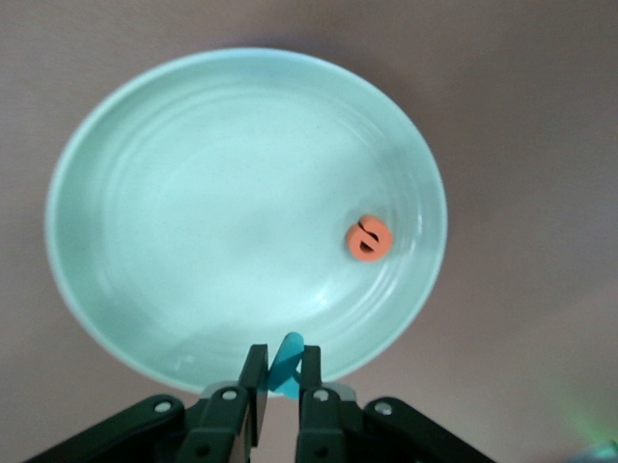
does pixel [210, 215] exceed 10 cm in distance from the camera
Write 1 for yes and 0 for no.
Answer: 1
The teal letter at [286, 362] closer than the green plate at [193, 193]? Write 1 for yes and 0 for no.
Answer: 1
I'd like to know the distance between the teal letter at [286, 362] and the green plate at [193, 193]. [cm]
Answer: They're about 10.1 cm apart.
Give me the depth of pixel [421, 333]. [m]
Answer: Roughly 0.268 m.
